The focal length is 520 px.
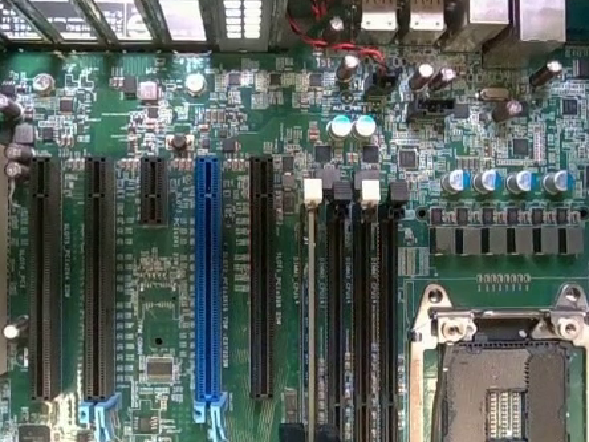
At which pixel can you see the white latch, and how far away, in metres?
(311, 191), 0.187 metres

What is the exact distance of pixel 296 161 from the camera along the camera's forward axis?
0.676 ft

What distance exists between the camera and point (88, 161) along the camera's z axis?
18.9 cm

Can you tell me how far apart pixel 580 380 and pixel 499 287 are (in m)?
0.050

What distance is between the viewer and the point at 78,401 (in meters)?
0.192

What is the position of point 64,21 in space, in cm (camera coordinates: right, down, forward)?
(-9.1, -7.8, 20.2)

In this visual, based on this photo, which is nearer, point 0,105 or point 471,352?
point 0,105

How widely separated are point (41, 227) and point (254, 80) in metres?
0.098

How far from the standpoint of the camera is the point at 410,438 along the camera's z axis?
0.202m

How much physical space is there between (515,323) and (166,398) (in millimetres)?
140

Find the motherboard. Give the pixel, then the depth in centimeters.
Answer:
(163,351), 19.6 centimeters

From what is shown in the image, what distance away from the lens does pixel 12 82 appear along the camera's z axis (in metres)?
0.197

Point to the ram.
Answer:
(311, 325)

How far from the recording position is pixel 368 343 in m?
0.202

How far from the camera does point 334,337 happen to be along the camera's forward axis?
0.201m

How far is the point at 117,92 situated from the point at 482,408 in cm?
18.8

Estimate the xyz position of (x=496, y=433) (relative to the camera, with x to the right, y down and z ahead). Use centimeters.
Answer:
(8.0, 8.4, 20.7)

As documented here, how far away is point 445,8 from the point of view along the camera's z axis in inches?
7.94
